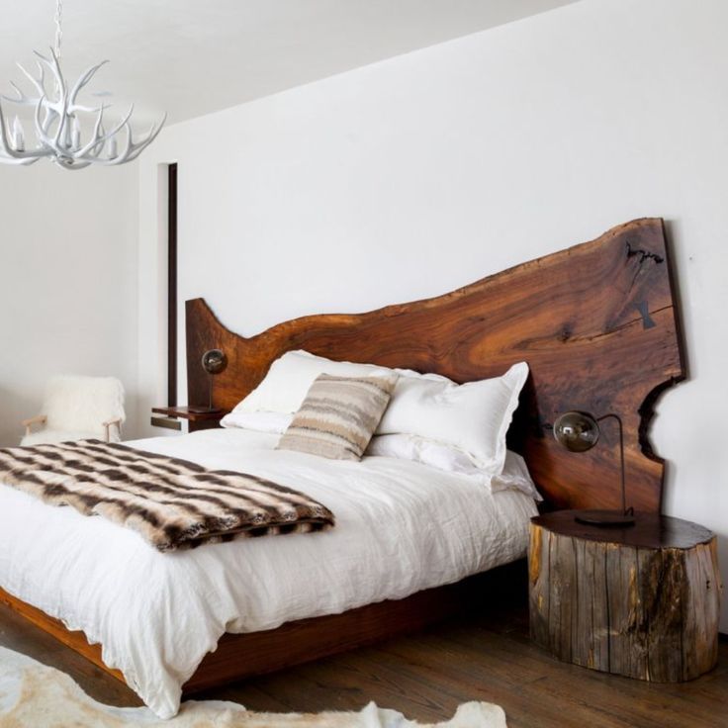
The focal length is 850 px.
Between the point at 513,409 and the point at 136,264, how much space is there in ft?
11.6

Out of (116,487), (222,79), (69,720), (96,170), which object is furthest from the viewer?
(96,170)

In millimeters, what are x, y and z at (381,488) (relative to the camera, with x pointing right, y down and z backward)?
(61, 440, -3029)

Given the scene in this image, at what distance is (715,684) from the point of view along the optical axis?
260cm

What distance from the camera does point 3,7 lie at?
142 inches

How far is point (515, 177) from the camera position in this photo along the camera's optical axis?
3.70 metres

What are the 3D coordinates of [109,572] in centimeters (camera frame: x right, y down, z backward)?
(-71, 58, -239)

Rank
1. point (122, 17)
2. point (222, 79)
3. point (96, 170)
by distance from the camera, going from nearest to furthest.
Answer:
1. point (122, 17)
2. point (222, 79)
3. point (96, 170)

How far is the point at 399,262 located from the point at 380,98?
848 millimetres

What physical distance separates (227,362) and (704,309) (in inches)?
113

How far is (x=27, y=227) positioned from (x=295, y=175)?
1.96 meters

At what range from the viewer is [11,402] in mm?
5574

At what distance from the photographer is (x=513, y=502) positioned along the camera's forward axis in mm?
3250

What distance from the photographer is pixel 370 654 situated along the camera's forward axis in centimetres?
283

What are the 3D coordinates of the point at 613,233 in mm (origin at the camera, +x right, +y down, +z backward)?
(961, -501, -3291)

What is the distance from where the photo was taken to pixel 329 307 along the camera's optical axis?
4.61 metres

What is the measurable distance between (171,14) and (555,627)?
2.94m

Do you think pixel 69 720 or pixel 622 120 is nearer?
pixel 69 720

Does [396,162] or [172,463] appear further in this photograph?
[396,162]

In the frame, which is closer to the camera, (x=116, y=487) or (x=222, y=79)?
(x=116, y=487)

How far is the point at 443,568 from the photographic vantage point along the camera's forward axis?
2936mm

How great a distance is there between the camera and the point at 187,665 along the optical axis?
7.52 ft

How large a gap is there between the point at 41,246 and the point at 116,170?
81 centimetres
